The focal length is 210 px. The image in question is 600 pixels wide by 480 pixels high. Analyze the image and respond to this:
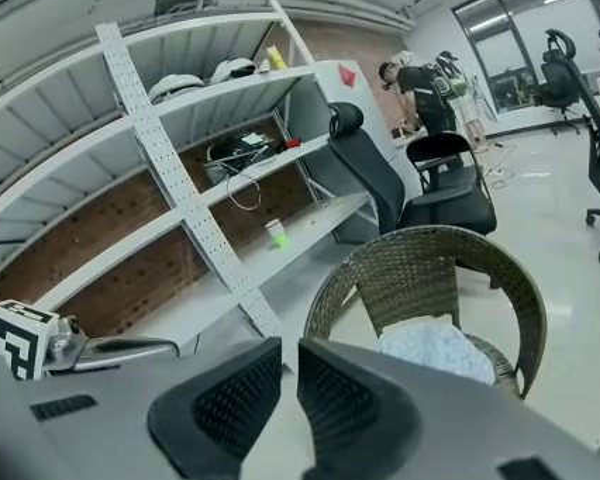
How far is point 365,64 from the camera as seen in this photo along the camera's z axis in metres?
2.299

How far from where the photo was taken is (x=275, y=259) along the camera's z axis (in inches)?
39.70

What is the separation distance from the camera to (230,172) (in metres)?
0.958

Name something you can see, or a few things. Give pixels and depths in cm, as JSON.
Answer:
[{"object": "clothes", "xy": [435, 346], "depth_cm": 42.5}]

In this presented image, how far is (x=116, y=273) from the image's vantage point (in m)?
1.071

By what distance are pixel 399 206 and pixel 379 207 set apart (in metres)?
0.118

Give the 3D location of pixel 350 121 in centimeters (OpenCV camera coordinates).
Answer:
(25.1, -58.3, 95.7)

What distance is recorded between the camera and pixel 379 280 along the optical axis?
0.581m

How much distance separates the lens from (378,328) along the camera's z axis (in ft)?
1.966

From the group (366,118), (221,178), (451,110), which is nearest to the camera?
(221,178)

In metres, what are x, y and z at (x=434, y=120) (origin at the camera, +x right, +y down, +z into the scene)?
(1.239, -1.083, 1.610)

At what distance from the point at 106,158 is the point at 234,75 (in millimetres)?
742

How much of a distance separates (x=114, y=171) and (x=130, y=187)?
20.6cm

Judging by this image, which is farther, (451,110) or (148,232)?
(451,110)

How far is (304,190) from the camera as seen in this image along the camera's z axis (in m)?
1.794

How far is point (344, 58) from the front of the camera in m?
2.090

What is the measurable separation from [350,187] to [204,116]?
106.2cm

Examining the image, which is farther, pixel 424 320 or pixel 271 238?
pixel 271 238
